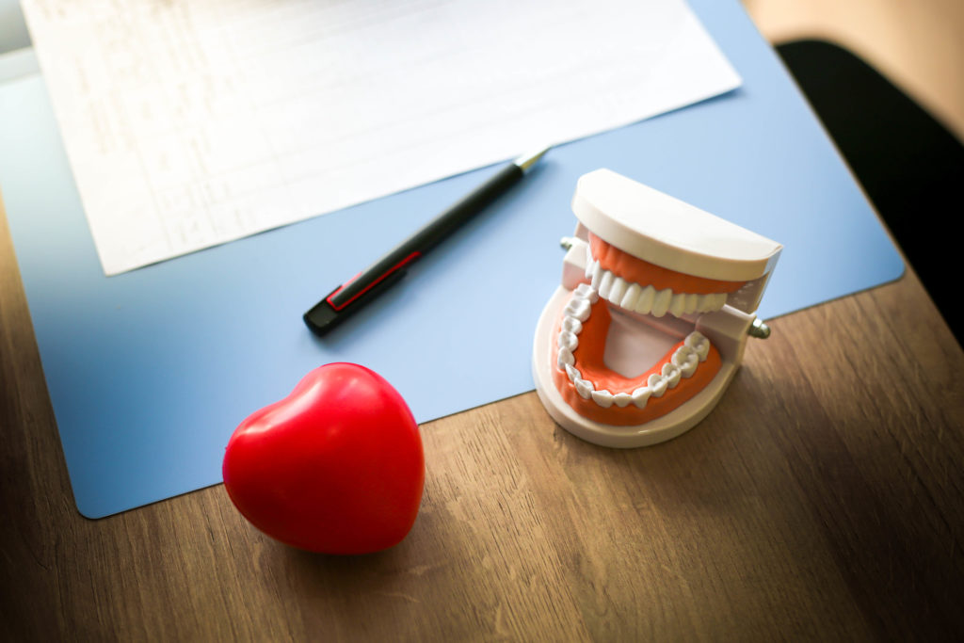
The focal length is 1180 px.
**Question:** The red heart at (329, 464) is how far from the black pen at (411, 249)?
**Answer:** about 11.3 cm

**Question:** please estimate depth for the pen clip
**Answer:** about 44.5 cm

**Question:** Which has the larger depth value, the red heart at (329, 464) or the black pen?
**Answer:** the black pen

**Question:** From this vantage point, how far off is the dental model at (646, 314)?
**Answer:** about 42.7 cm

**Question:** What's the camera depth reading for the white plastic base of dental model at (611, 431)?
**Answer:** about 41.1 cm

**Question:** Let me know the depth of point (144, 215).
**Answer:** about 47.2 cm

**Question:** how far apart the pen clip at (355, 293) and the white plastic base of dental model at (611, 431)
**Answer:** about 11.0 cm

**Question:** From where this photo was taken, how far away is point (533, 145)?
**Answer:** about 48.5 cm

